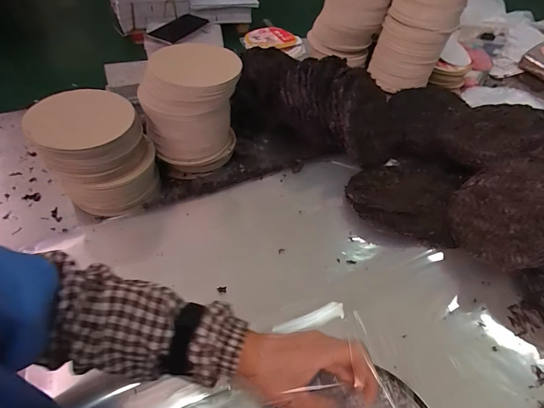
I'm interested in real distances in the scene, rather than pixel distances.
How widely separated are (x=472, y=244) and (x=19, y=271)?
0.628m

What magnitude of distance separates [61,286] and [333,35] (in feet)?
2.712

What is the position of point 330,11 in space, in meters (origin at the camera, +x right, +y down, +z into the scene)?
(0.144, -0.469, 0.825)

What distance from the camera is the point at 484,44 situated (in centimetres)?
110.8

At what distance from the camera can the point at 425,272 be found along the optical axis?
1.882ft

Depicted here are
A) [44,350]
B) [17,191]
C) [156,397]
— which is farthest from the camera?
[17,191]

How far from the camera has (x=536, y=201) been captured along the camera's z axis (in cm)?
54.1

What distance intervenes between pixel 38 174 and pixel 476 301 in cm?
81.3

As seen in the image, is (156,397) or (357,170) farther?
(357,170)

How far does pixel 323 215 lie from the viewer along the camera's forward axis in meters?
0.639

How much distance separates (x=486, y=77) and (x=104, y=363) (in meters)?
1.250

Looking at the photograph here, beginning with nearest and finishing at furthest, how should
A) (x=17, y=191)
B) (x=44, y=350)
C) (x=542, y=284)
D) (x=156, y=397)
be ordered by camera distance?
(x=44, y=350), (x=156, y=397), (x=542, y=284), (x=17, y=191)

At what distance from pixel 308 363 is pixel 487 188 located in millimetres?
483

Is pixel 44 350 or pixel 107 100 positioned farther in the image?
pixel 107 100

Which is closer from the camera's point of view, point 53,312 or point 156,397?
point 53,312

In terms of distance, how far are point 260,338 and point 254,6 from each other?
2.604 metres

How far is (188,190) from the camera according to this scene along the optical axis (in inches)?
25.58

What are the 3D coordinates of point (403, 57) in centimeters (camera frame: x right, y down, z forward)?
(31.4, -34.8, 80.5)

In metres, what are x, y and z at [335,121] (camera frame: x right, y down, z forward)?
(0.127, -0.166, 0.677)

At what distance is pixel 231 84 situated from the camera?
568mm

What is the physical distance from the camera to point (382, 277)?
546mm

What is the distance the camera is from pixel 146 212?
1.995 ft

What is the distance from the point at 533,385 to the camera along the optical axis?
47.0 cm
